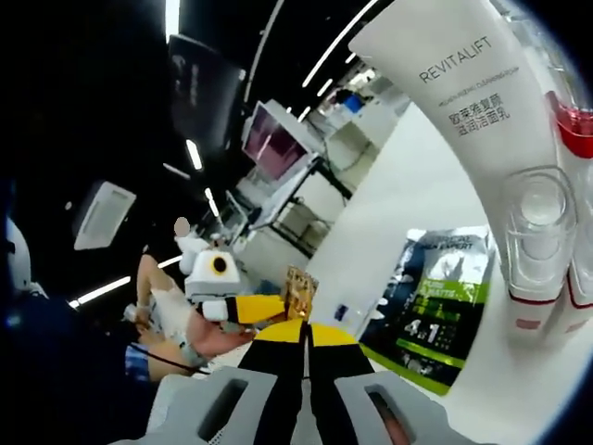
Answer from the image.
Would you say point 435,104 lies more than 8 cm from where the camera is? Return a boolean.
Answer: False
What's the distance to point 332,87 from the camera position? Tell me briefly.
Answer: The z-distance from the camera to point 332,87 is 383 cm.
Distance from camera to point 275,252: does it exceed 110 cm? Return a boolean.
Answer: True
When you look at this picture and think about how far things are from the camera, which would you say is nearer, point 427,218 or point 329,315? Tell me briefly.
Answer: From the camera's viewpoint, the closer of point 427,218 and point 329,315 is point 427,218.
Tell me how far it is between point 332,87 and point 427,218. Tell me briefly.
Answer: The distance separating point 332,87 and point 427,218 is roughly 502 cm.
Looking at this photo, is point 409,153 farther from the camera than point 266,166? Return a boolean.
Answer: False
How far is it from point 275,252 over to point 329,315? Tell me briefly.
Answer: In the real scene, point 275,252 and point 329,315 are separated by 161 cm, point to point.
